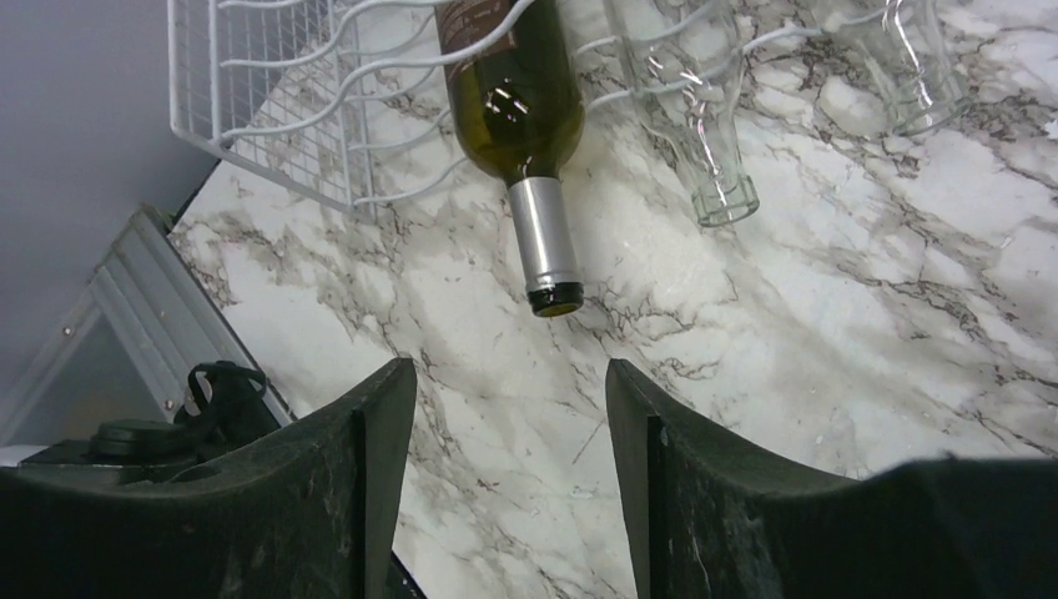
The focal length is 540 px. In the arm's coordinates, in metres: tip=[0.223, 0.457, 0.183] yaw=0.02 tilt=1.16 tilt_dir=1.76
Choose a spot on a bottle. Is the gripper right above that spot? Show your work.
Bottle: at (515, 100)
Going straight down, the gripper lands at: (634, 408)
Offset right in the image ~ -0.036 m
Offset up in the image ~ 0.152 m
Image right, in the arm's axes = (cos(yaw), sin(yaw)) = (cos(0.02), sin(0.02)) = (1.000, 0.020)
Image up, in the arm's axes = (-sin(yaw), cos(yaw)) = (-0.020, 1.000)
Move = offset right * image right + offset up * image up = -0.036 * (1.000, 0.020) + 0.152 * (-0.020, 1.000) = (-0.039, 0.151) m
Goal = tip + move = (0.223, 0.457) + (-0.039, 0.151) = (0.184, 0.608) m
Length of the move = sqrt((-0.039)**2 + 0.151**2) = 0.156 m
Lined up (within 0.02 m)? 0.156 >= 0.02, so no
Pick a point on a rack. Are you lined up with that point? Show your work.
Rack: at (288, 100)
Going straight down, the gripper lands at: (634, 408)
Offset right in the image ~ -0.270 m
Offset up in the image ~ 0.259 m
Image right, in the arm's axes = (cos(yaw), sin(yaw)) = (cos(0.02), sin(0.02)) = (1.000, 0.020)
Image up, in the arm's axes = (-sin(yaw), cos(yaw)) = (-0.020, 1.000)
Move = offset right * image right + offset up * image up = -0.270 * (1.000, 0.020) + 0.259 * (-0.020, 1.000) = (-0.275, 0.254) m
Goal = tip + move = (0.223, 0.457) + (-0.275, 0.254) = (-0.052, 0.711) m
Length of the move = sqrt((-0.275)**2 + 0.254**2) = 0.374 m
Lined up (within 0.02 m)? 0.374 >= 0.02, so no
